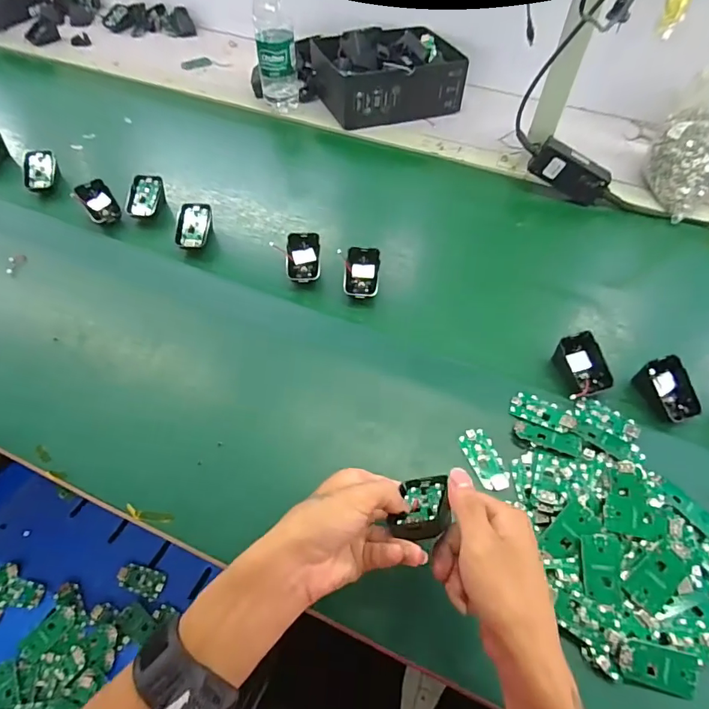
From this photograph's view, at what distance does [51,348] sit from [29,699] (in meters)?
0.413

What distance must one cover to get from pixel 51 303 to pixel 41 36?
2.766 ft

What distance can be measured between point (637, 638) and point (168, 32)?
4.573ft

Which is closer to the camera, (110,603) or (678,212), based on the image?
(110,603)

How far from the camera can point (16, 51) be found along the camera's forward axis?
102.5 centimetres

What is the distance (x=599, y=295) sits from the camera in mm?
835

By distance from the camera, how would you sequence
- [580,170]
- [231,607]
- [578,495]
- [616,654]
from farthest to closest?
[580,170] > [578,495] > [616,654] > [231,607]

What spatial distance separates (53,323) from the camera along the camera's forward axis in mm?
558

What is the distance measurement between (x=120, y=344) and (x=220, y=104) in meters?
0.593

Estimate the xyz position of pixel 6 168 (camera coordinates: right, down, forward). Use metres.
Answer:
(-0.572, -0.305, 0.743)

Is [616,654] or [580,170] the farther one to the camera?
[580,170]

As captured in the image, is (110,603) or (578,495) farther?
(110,603)

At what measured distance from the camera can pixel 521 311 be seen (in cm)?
93.4

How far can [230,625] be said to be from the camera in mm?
294

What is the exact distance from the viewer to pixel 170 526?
436mm

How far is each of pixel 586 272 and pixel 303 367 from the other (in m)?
0.585

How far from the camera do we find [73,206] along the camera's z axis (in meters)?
0.717

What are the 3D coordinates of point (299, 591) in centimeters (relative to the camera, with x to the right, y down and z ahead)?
(-3.7, 15.9, 30.3)

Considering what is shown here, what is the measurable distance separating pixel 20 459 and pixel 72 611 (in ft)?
0.832

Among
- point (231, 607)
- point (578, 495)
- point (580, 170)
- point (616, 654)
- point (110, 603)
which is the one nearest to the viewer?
point (231, 607)

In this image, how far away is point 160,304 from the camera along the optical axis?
1.934 ft

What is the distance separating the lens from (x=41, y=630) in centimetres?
57.0

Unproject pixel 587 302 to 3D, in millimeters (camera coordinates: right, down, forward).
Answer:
(442, -98, 857)
